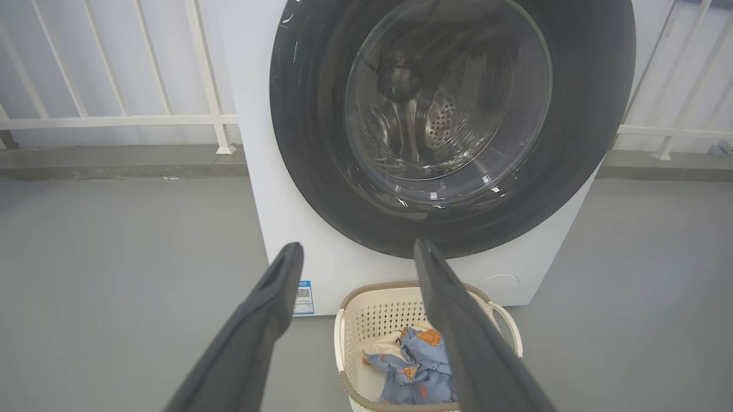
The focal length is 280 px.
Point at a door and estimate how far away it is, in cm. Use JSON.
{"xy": [590, 114], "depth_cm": 37.6}
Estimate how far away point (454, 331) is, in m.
0.070
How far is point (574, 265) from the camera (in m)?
0.787
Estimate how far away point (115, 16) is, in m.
0.927
